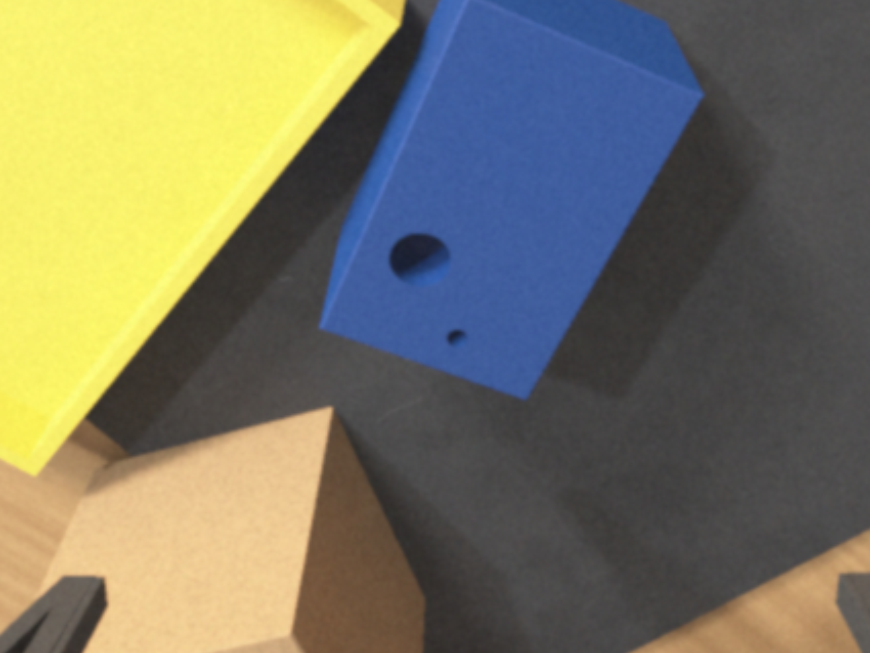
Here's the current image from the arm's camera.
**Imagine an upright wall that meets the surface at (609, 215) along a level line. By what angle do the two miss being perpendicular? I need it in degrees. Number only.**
0

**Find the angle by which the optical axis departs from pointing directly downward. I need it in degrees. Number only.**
35

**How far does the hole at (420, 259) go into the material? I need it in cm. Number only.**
1

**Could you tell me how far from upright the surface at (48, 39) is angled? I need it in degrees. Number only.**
90

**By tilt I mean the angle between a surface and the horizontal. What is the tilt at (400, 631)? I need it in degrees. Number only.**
90

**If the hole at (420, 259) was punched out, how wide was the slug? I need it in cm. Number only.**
1

